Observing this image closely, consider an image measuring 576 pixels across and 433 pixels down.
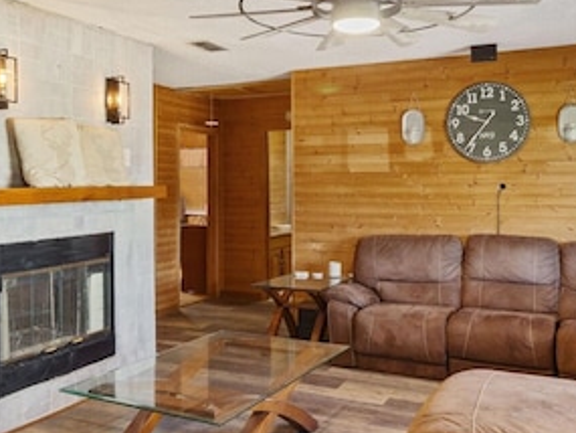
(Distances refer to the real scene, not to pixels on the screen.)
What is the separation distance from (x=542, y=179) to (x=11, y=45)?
3.94 metres

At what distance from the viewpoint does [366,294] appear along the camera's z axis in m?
5.24

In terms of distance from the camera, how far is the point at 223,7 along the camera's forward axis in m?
3.83

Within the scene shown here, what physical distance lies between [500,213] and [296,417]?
269 cm

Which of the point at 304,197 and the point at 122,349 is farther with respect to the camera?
the point at 304,197

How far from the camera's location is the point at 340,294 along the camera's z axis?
5020mm

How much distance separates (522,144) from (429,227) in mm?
1003

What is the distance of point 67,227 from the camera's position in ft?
13.4

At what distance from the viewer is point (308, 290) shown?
512 cm

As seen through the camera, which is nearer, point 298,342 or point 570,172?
point 298,342

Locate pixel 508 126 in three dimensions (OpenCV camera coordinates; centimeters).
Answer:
(177, -72, 527)

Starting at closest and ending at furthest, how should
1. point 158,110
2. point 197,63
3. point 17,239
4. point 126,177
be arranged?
point 17,239, point 126,177, point 197,63, point 158,110

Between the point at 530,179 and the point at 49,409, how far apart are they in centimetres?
388

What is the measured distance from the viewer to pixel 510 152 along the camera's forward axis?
5.28m

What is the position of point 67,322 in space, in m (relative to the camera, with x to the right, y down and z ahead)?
(-1.40, 0.67, 4.15)

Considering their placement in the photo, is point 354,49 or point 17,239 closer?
point 17,239

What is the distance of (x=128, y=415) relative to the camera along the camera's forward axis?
3949 mm

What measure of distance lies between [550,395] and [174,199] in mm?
5338

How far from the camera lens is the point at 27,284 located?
381cm

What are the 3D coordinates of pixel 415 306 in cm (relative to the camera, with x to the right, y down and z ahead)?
(96, 68, 497)

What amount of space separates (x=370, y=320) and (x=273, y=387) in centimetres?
187

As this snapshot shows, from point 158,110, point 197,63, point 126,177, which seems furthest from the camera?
point 158,110

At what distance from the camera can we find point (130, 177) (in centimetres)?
471
